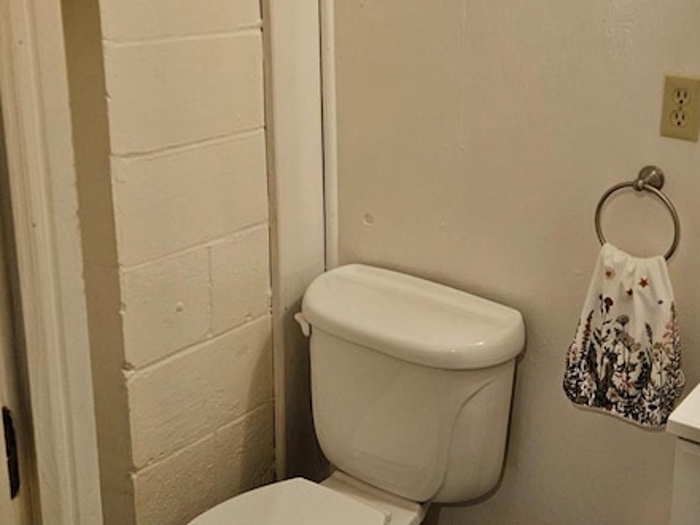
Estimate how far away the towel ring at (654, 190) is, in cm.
166.7
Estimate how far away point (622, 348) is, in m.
1.63
